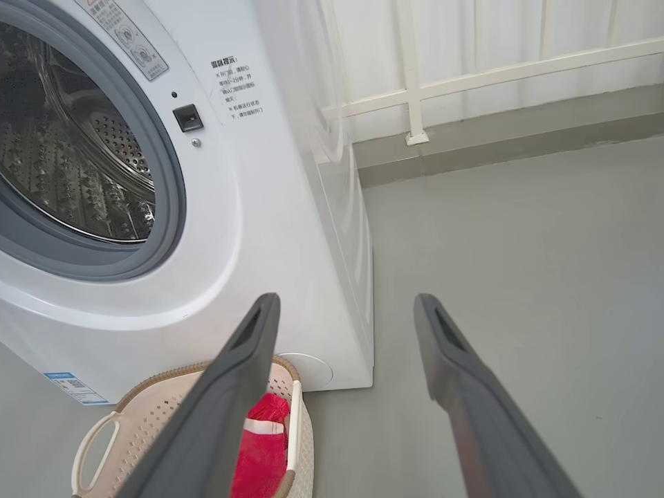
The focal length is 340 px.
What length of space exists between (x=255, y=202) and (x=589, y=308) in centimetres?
56.4

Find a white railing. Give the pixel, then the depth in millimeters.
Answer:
[519,71], 995 millimeters

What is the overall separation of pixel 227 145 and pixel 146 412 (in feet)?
1.389

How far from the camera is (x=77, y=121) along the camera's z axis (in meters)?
0.622

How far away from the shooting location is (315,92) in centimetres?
40.1

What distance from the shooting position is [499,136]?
0.985 metres

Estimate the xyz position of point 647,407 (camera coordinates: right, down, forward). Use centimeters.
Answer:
(40.2, 20.2, 41.4)

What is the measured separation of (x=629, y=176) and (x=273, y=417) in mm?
941

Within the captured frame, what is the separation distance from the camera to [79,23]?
0.266 meters

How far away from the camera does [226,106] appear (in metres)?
0.283

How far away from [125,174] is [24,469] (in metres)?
0.579

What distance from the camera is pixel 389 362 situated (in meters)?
0.570

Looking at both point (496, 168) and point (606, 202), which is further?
point (496, 168)

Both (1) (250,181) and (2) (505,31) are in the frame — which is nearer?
(1) (250,181)

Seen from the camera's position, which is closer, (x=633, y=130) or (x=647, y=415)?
(x=647, y=415)

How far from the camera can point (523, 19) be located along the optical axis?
3.060 ft

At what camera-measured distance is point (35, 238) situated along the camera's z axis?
17.38 inches

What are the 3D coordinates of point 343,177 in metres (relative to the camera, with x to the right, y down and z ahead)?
(0.017, -0.108, 0.515)
